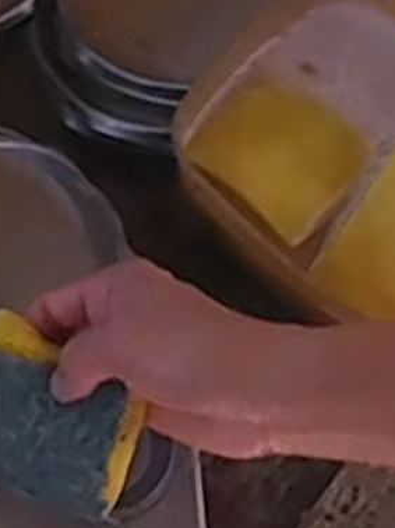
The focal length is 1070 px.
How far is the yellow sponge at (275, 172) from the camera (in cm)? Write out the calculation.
Edges: (221, 100), (339, 203)
Physical span ≈ 8.2 cm
Span in the image = √((339 − 221)² + (203 − 100)²) = 157 px
Distance = focal length × physical span ÷ span in the image = 1070 × 8.2 ÷ 157 = 55.9 cm
